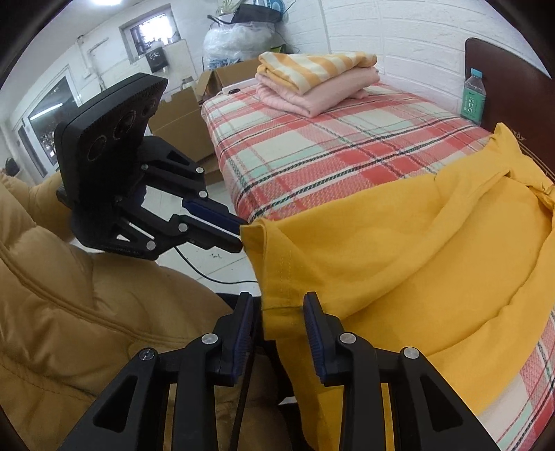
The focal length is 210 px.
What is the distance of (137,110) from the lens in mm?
102

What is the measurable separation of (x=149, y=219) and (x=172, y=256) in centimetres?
105.7

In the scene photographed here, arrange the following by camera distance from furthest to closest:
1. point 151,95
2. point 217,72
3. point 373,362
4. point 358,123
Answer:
point 217,72 → point 358,123 → point 151,95 → point 373,362

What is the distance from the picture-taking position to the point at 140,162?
0.146m

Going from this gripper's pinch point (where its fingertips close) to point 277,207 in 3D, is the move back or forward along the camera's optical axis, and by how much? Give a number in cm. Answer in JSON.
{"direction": "forward", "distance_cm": 8.2}

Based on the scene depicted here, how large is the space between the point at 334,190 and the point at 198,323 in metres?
0.175

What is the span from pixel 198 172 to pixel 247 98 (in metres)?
0.569

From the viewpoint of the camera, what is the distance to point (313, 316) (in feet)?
0.315

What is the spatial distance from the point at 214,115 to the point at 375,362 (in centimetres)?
66.9

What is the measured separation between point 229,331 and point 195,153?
4.126ft

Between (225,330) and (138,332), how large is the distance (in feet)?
0.237

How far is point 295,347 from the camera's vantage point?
0.125 meters

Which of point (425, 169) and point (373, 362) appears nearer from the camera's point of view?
point (373, 362)

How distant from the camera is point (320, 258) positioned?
5.90 inches

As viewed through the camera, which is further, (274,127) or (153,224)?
(274,127)

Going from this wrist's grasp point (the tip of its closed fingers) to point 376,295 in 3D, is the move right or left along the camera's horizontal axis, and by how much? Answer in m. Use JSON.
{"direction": "right", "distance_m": 0.061}

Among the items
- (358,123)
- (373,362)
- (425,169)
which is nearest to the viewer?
(373,362)

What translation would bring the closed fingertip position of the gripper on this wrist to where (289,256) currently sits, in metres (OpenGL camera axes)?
(0.006, 0.028, -0.005)

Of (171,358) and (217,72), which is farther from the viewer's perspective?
(217,72)

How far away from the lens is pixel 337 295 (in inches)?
5.03

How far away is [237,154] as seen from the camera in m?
0.318

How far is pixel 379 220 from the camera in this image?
158 mm

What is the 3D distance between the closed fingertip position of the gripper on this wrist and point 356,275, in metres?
0.054

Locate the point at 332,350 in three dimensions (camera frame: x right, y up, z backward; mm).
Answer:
(21, -42, -75)

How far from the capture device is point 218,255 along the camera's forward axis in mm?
1013

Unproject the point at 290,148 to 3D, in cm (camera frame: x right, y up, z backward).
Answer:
(1.8, 13.7, -28.8)

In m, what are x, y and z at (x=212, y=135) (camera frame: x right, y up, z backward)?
(-0.155, 0.257, -0.448)
